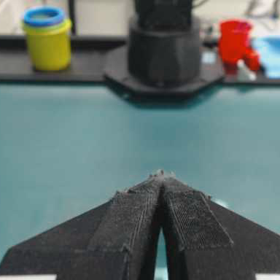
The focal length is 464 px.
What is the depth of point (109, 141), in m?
0.71
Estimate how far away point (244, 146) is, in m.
0.70
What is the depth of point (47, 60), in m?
0.95
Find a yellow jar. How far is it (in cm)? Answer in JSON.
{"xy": [48, 38], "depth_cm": 92.2}
